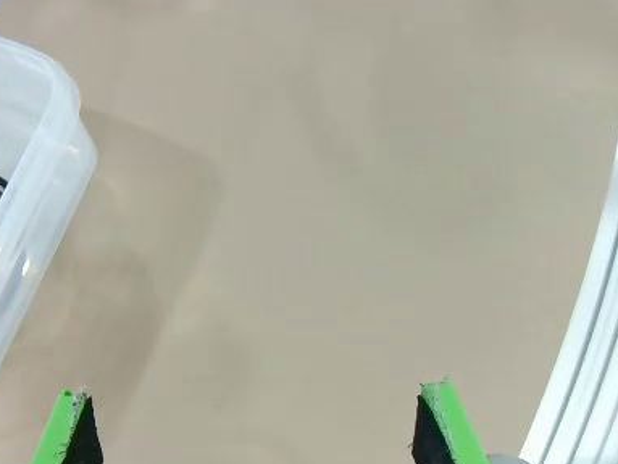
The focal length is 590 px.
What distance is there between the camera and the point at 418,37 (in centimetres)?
47.4

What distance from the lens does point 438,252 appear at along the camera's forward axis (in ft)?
1.398

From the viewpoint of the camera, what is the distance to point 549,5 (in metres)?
0.483

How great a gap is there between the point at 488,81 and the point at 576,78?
0.277 ft

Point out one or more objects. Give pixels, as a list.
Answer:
- clear bin (49, 176)

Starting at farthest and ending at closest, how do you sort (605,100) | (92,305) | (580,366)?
1. (580,366)
2. (605,100)
3. (92,305)

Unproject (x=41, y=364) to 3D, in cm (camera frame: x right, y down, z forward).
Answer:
(-20.5, 10.2, 41.0)

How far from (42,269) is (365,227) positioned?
0.248m

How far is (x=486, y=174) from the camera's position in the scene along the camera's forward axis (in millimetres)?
440

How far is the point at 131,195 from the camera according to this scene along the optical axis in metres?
0.444

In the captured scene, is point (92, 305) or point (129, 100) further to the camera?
point (129, 100)

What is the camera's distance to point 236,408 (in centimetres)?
40.0

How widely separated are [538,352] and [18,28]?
1.774ft

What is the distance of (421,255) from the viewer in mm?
425

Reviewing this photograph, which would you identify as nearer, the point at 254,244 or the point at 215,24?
the point at 254,244

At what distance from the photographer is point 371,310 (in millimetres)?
416

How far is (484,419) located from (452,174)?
18.4 cm

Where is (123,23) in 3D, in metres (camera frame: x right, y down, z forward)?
(-0.165, -0.191, 0.489)
